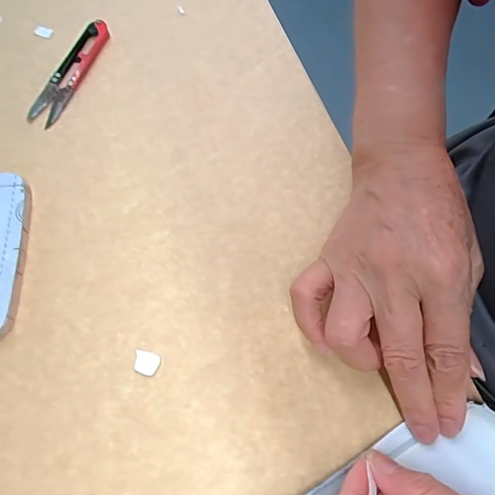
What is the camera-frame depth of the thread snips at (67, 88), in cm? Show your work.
Opposite edges: (99, 19), (30, 122)
True size across the view ≈ 9.9 cm
Size in the image = √((99 - 30)² + (122 - 19)²) = 124 px
Focal length ≈ 430 px
Distance from the camera = focal length × true size / size in the image = 430 × 9.9 / 124 = 34.3 cm
